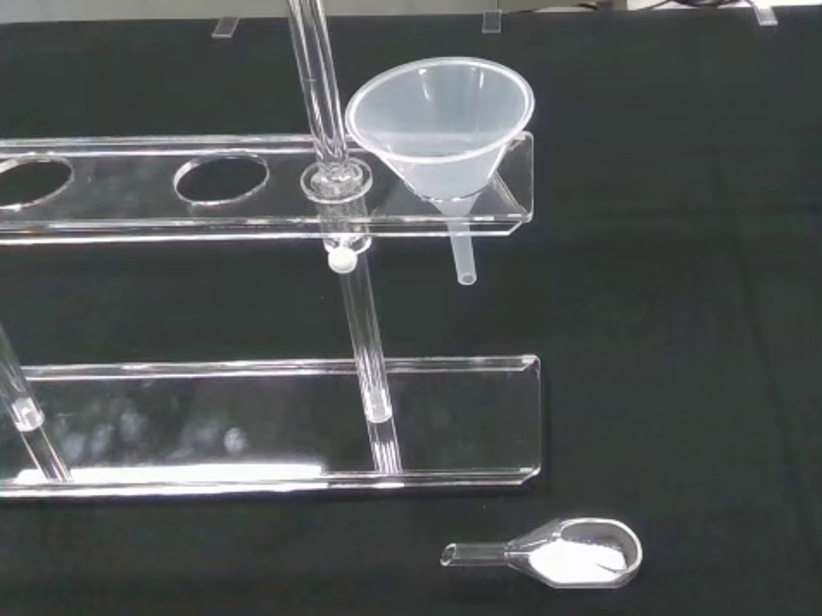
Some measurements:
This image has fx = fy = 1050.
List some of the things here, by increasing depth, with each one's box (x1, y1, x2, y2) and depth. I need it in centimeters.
clear glass weighing scoop: [345, 57, 534, 285], 52.9 cm
clear glass weighing scoop: [440, 518, 642, 588], 56.6 cm
clear glass tube: [340, 257, 392, 423], 56.7 cm
clear glass tube: [440, 544, 508, 566], 57.5 cm
clear glass tube: [0, 326, 71, 481], 59.9 cm
clear glass tube: [368, 418, 404, 475], 63.3 cm

